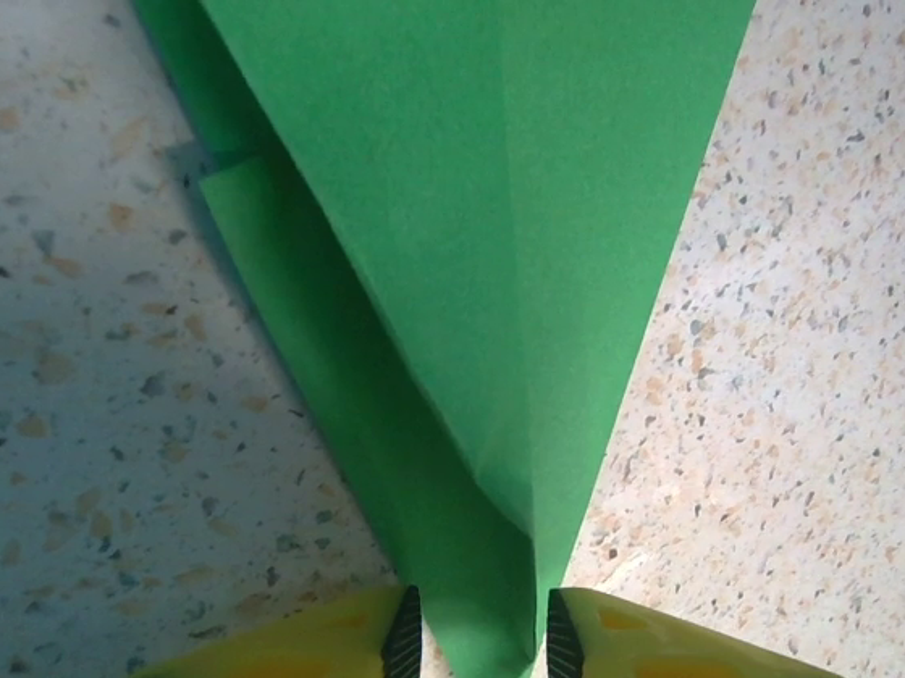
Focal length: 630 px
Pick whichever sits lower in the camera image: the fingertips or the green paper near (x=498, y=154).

the fingertips

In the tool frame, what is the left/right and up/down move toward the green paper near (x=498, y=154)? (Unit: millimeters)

right: 1 millimeter, up: 62 millimeters

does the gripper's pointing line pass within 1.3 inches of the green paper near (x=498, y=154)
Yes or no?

no

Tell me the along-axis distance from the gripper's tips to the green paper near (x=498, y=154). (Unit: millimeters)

approx. 23 millimeters

